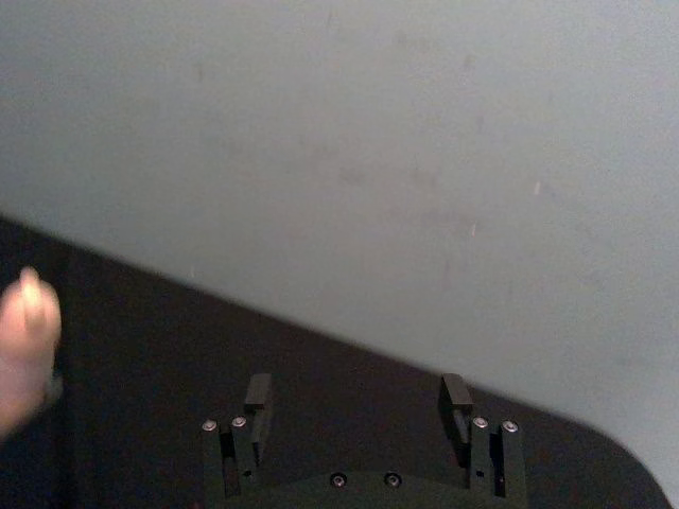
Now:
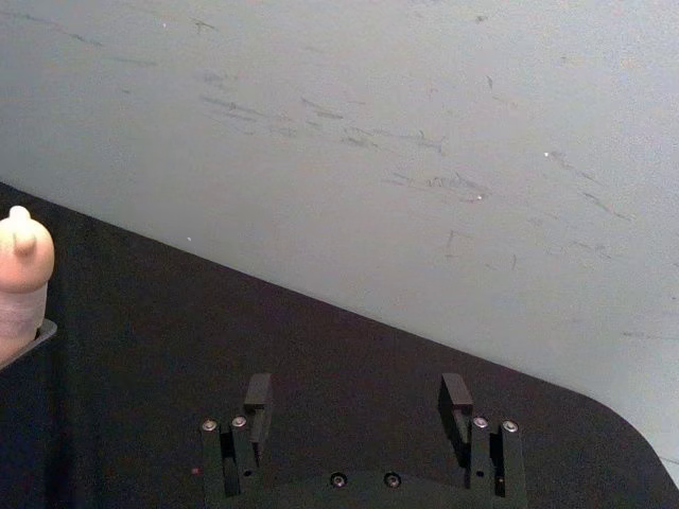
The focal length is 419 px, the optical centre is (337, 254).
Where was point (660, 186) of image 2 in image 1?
[648, 216]
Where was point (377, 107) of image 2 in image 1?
[370, 145]
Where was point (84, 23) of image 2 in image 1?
[90, 70]
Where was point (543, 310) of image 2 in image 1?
[540, 337]
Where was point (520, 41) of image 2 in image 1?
[506, 82]
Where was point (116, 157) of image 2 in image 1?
[120, 194]
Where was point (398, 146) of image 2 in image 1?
[392, 182]
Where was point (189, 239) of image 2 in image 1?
[191, 271]
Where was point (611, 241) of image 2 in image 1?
[603, 270]
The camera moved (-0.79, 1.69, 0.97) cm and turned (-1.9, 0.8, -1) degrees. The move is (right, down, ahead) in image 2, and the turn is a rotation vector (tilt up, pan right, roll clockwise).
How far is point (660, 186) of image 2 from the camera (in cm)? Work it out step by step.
Match in image 1: (648, 216)
Lens distortion: small
Without the rotation = (648, 216) rotated by (1.9, -0.8, 1) degrees = (641, 208)
Shift in y = 208 − 186 = 22 px
Pixels from centre = 208 − 254 = -46 px
Depth = (focal length × move down − pixels from centre × move ahead) / shift = (419 × 1.69 − (-46) × 0.97) / 22 = (708.11 − (-44.62)) / 22 = 752.73 / 22 = 34.2 cm
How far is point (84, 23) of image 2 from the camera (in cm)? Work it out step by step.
Match in image 1: (90, 70)
Lens distortion: small
Without the rotation = (90, 70) rotated by (1.9, -0.8, 1) degrees = (82, 47)
Shift in y = 47 − 23 = 24 px
Pixels from centre = 47 − 254 = -207 px
Depth = (focal length × move down − pixels from centre × move ahead) / shift = (419 × 1.69 − (-207) × 0.97) / 24 = (708.11 − (-200.79)) / 24 = 908.9 / 24 = 37.9 cm
